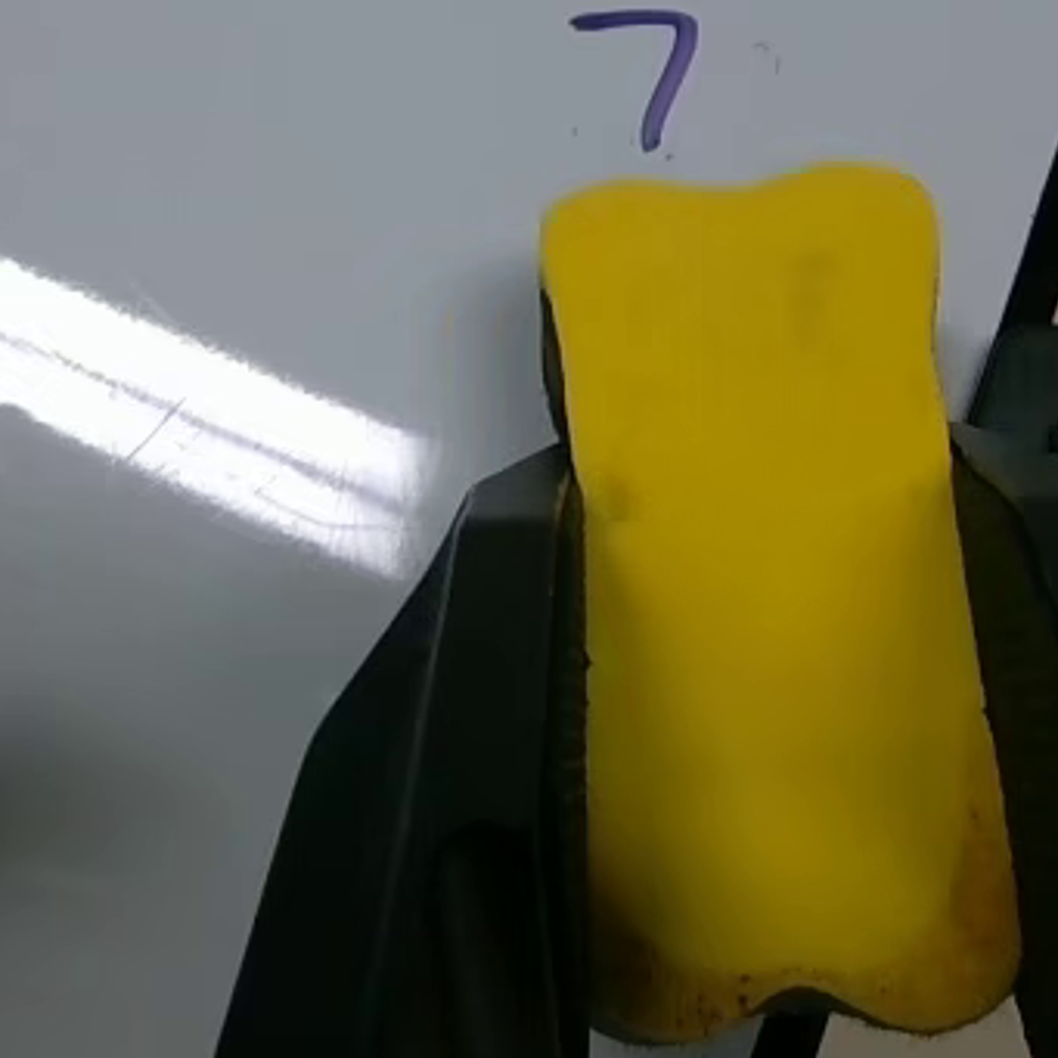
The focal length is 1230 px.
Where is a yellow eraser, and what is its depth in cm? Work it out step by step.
Location: (761, 625)
Endpoints: (751, 183), (808, 991)
Size in the image = √((808 - 751)² + (991 - 183)²) = 810 px
True size ≈ 6.4 cm
Distance from the camera = focal length × true size / size in the image = 1230 × 6.4 / 810 = 9.7 cm
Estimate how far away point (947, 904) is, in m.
0.08
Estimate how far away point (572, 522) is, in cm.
9.2
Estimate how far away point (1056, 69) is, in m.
0.14
